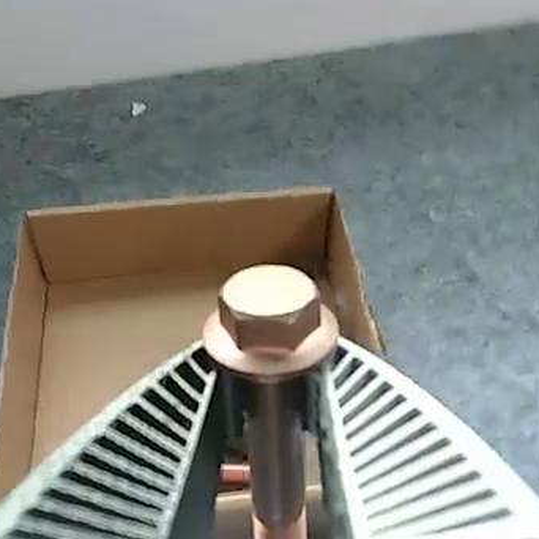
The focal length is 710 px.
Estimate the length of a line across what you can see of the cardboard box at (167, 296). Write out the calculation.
Actual size ~ 16.6 cm
Endpoints: (2, 364), (344, 224)
Size in the image = sqrt((344 - 2)**2 + (364 - 224)**2) = 370 px
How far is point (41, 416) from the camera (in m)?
0.326
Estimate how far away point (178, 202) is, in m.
0.345
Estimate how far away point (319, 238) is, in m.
0.381
